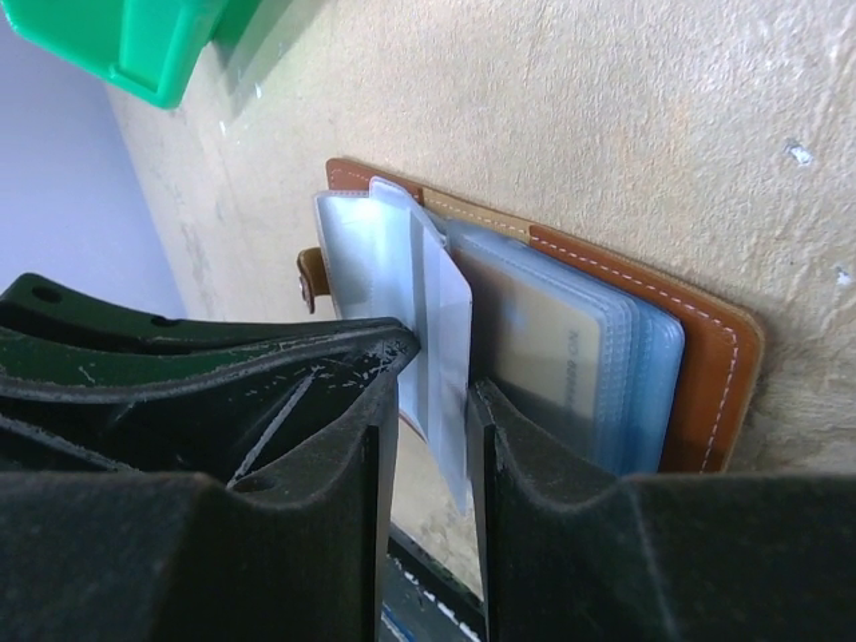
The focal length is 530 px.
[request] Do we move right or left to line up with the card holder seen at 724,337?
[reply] Right.
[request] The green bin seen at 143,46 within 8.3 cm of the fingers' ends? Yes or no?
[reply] No.
